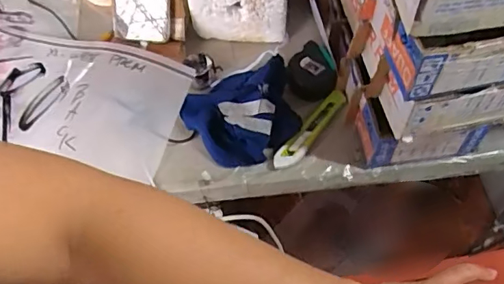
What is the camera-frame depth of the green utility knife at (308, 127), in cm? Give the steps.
Edges: (344, 94), (275, 169)
Actual size across the view ≈ 14.1 cm
Size in pixels = √((344 - 275)² + (169 - 94)²) = 102 px
Focal length ≈ 490 px
Depth = focal length × actual size / size in pixels = 490 × 14.1 / 102 = 67.7 cm
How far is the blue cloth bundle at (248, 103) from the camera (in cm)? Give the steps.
Edges: (179, 117), (285, 68)
Actual size across the view ≈ 15.9 cm
Size in pixels = √((285 - 179)² + (117 - 68)²) = 117 px
Depth = focal length × actual size / size in pixels = 490 × 15.9 / 117 = 66.6 cm
